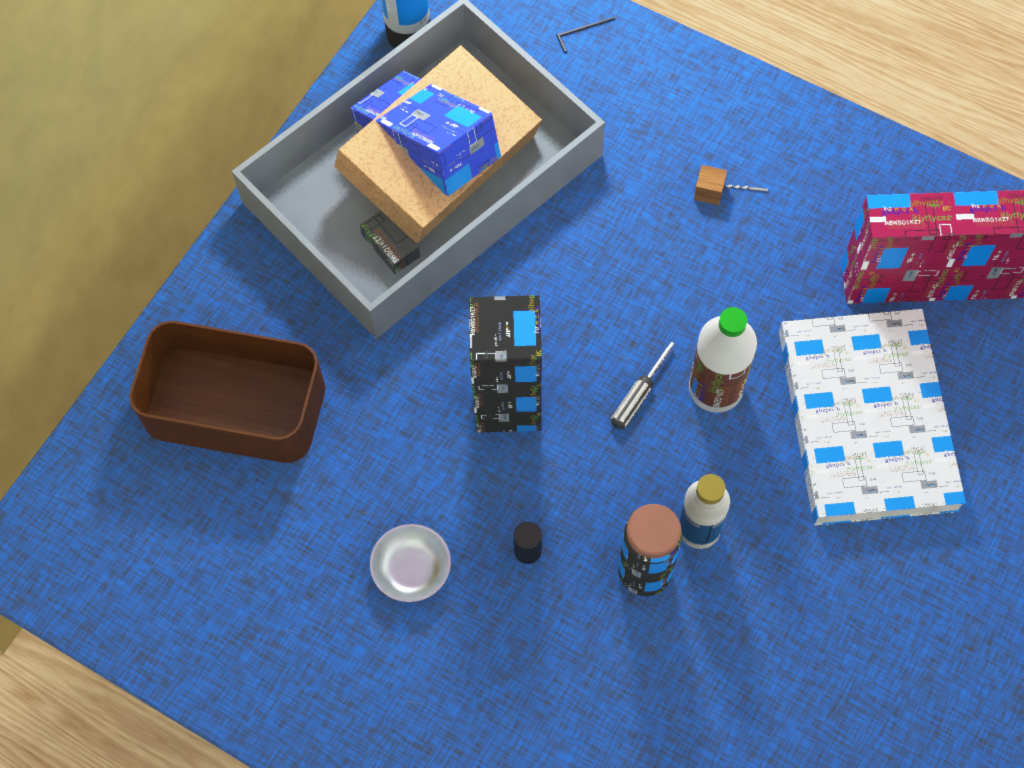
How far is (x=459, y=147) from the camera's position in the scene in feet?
6.127

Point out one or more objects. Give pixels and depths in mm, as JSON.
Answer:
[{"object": "hex key", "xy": [579, 29], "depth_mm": 2072}, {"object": "bin", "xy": [228, 391], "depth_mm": 1869}]

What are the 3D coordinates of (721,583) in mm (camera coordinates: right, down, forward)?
(236, 225, 1768)

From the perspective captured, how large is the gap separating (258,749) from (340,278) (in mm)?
545

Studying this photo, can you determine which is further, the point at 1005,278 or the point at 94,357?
the point at 94,357

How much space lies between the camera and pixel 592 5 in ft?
6.861

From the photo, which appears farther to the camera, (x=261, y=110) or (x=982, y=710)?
(x=261, y=110)

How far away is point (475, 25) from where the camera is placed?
6.627 feet

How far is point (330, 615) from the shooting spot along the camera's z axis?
5.772ft

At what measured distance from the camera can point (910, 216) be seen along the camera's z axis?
1766 mm

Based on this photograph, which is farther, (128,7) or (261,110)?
(261,110)

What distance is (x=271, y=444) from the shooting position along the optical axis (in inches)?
70.22

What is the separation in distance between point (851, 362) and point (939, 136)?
100.7 centimetres

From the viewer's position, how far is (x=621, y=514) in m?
1.802

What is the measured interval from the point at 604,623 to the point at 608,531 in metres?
0.108

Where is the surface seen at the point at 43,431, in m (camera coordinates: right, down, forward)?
(-0.639, 0.065, 2.141)

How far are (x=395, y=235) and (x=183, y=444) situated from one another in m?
0.359

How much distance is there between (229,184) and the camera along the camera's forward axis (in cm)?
229.5
